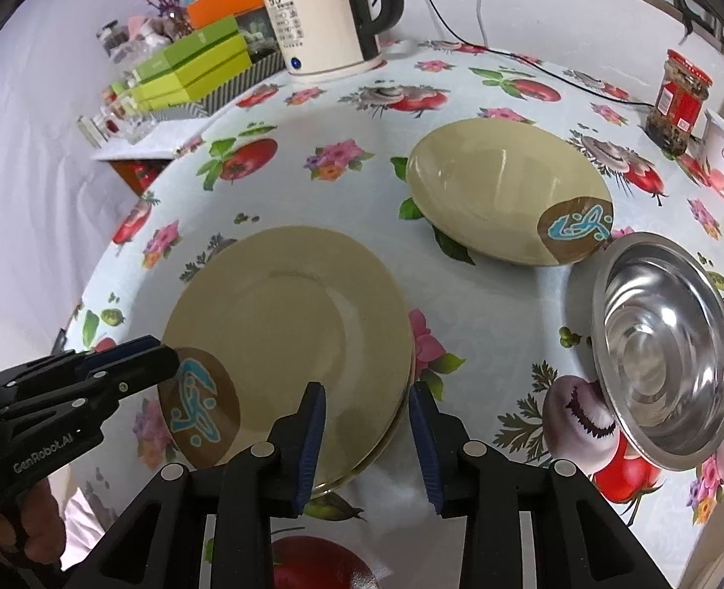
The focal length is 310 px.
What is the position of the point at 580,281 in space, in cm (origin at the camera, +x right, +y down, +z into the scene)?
(13.3, -1.0, 15.3)

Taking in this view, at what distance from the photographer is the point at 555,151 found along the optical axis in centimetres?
18.6

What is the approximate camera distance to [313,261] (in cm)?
16.7

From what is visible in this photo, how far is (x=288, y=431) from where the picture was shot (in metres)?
0.09

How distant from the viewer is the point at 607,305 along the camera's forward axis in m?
0.14

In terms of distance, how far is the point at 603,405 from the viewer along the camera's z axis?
117 millimetres

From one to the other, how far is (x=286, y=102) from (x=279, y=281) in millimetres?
294

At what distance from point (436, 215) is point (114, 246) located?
35.4 cm

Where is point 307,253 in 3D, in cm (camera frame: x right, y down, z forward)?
(-3.0, -2.3, 16.9)

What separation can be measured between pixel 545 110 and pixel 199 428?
1.348 ft

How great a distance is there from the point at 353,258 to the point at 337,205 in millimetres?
75

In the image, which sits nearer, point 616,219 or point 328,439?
point 328,439

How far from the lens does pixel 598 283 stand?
0.11 m

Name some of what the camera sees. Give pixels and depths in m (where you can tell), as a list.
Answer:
- tan bowl (507,192): 0.186 m
- white kettle (325,23)
- steel bowl (663,351)
- red-lidded jar (678,103)

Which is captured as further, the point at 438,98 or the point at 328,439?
the point at 438,98

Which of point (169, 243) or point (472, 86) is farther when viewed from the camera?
point (472, 86)

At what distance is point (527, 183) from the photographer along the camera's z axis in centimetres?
18.6

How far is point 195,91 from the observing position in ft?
1.21
